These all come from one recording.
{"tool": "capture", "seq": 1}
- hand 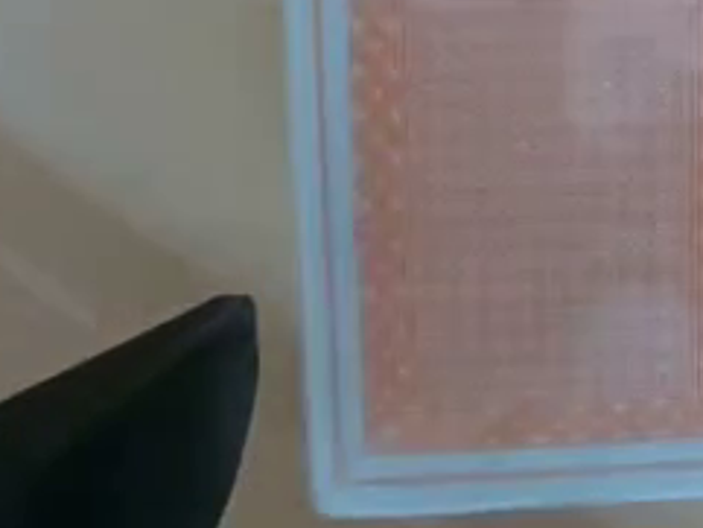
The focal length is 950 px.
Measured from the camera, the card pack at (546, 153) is 0.119 metres away.
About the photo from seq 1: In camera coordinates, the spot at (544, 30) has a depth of 0.115 metres.
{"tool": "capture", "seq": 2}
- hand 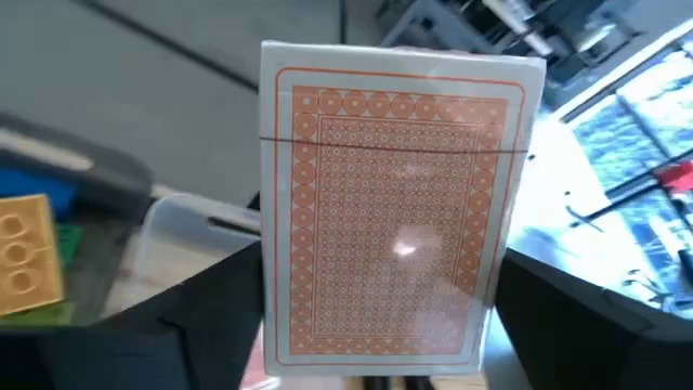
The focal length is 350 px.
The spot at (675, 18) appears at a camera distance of 3.665 metres.
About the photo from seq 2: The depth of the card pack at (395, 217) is 0.090 metres.
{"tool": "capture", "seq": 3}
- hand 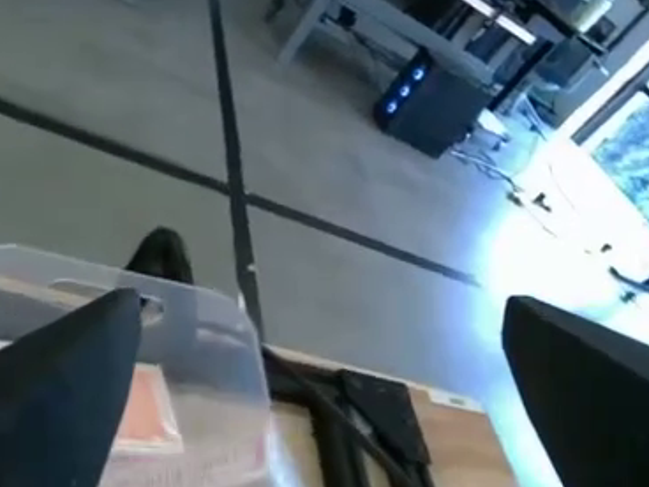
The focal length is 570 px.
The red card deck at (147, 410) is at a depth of 0.307 metres.
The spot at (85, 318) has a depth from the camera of 0.089 metres.
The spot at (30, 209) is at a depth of 1.431 metres.
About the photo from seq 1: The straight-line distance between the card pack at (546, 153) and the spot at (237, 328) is 0.044 metres.
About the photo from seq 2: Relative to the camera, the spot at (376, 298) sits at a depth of 0.097 metres.
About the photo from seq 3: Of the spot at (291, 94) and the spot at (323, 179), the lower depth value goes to the spot at (323, 179).
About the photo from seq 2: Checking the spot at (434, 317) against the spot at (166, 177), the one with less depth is the spot at (434, 317).
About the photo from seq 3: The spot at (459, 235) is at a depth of 2.970 metres.
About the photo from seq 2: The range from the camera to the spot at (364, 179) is 0.087 metres.
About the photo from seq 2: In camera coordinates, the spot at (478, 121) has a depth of 0.083 metres.
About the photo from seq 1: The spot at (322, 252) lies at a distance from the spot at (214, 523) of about 0.036 metres.
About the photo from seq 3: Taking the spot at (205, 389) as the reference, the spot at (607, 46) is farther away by 3.482 metres.
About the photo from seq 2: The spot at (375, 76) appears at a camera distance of 0.080 metres.
